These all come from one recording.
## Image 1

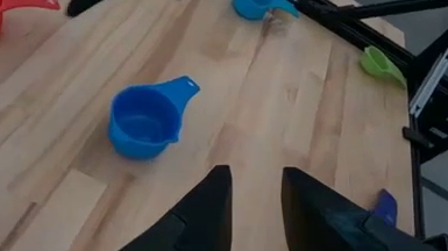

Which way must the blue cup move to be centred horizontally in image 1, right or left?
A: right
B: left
A
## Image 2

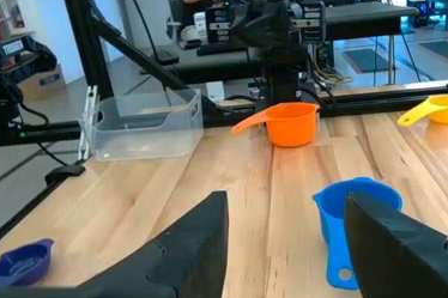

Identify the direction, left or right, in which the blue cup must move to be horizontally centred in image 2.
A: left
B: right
A
